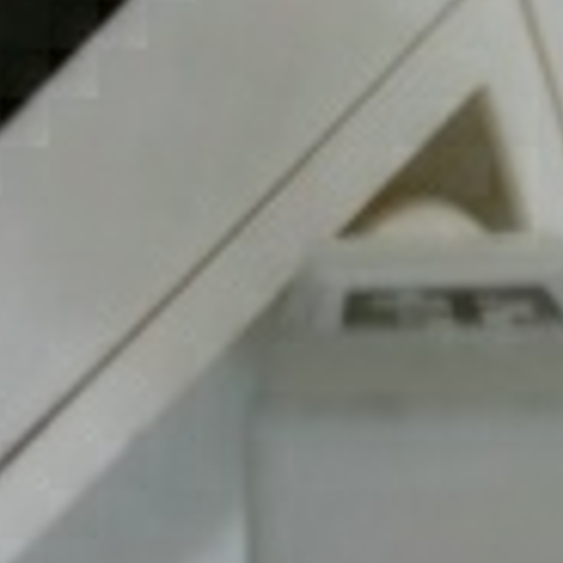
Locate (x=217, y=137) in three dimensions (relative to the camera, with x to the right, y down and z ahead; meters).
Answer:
(-0.008, -0.010, 0.127)

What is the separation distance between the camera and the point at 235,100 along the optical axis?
0.13m

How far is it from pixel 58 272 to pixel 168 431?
3.0 centimetres

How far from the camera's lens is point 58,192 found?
0.426ft

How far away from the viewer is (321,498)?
0.06 m

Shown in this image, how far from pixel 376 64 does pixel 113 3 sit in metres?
0.05

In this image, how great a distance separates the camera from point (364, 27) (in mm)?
125

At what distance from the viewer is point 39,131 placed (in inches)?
5.11

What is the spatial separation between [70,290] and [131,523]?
3.4 cm

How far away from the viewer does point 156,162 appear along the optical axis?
0.13 metres

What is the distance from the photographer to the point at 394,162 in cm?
12.5

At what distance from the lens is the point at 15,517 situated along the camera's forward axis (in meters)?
0.13

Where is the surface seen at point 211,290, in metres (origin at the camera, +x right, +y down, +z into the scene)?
(-0.009, 0.001, 0.129)

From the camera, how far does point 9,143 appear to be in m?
0.13

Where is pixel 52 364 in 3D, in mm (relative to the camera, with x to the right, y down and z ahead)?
(-30, 6, 131)
